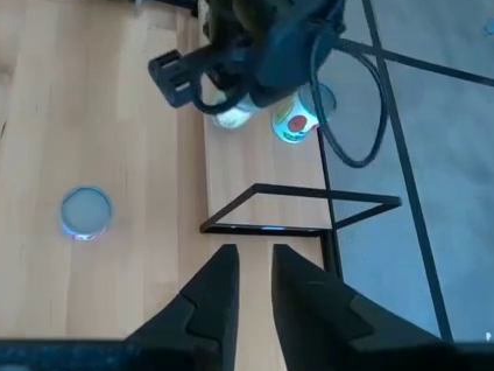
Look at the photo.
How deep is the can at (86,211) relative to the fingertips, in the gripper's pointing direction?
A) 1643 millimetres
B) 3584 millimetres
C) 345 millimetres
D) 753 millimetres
C
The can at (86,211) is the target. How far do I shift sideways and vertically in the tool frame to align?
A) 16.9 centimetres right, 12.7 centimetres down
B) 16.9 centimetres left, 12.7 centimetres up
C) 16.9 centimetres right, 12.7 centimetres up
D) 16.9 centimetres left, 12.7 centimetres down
D
